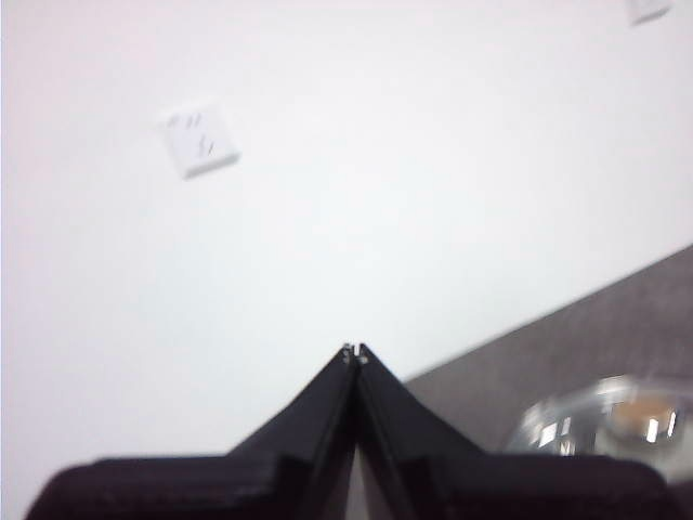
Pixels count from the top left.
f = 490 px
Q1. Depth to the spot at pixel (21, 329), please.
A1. Approximately 0.739 m

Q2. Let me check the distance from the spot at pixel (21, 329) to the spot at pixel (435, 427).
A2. Approximately 0.833 m

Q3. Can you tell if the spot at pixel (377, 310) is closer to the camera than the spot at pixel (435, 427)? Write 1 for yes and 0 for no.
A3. 0

